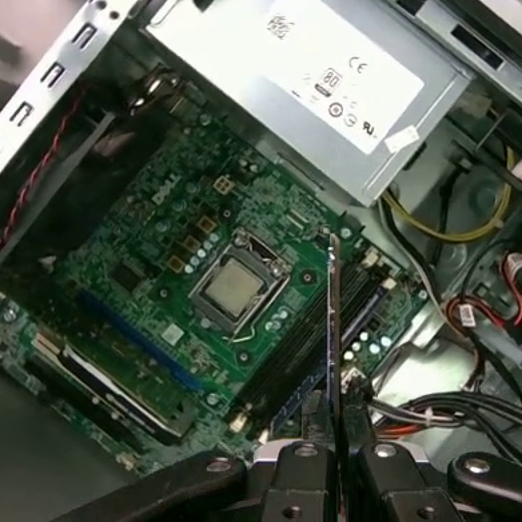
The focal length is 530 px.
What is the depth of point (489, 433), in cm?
31.0
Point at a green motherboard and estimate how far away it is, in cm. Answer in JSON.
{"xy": [156, 334], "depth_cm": 38.8}
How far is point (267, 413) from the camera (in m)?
0.380
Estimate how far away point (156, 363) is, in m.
0.366
